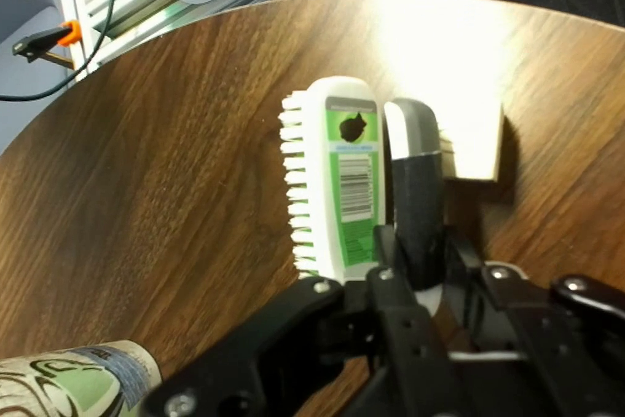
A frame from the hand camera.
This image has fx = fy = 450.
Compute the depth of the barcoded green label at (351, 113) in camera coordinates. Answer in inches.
7.0 inches, roughly.
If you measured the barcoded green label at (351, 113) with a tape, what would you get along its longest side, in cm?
6.5 centimetres end to end.
